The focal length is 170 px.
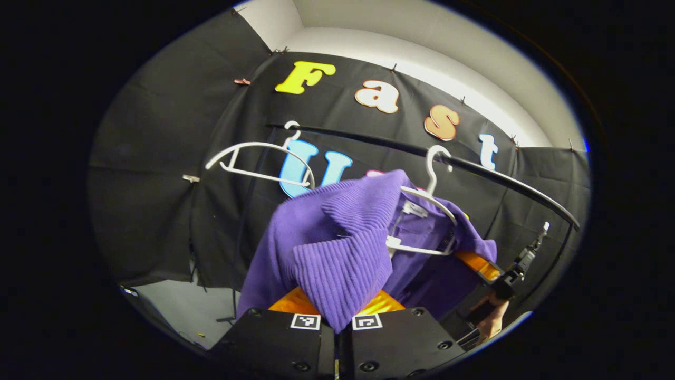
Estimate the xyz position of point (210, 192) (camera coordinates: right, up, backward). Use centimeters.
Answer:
(-76.1, 0.1, -80.7)

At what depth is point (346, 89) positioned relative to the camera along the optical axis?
73.8cm

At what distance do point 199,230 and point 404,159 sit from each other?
131.5 cm

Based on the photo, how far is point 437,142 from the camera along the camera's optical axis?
0.72 m

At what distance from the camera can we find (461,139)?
0.69 metres

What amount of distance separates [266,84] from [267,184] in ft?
2.31

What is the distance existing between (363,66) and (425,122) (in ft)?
1.75

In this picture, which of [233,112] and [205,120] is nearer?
[205,120]

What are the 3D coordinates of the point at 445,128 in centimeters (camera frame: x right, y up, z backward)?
(58.3, 39.3, -70.8)

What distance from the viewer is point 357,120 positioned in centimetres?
74.5

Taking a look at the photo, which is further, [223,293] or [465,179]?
[223,293]

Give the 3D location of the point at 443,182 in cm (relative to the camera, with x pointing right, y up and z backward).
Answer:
(52.8, 5.7, -71.7)

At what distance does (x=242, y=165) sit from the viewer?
81.0cm

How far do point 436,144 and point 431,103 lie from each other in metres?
0.29

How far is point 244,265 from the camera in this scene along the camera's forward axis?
833 millimetres

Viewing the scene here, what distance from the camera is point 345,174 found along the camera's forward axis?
758 millimetres

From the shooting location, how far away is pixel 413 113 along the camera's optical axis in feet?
2.39

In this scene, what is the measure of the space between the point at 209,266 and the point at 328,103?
55.72 inches

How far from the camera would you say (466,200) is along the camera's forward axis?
675 millimetres

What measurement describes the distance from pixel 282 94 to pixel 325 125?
349mm
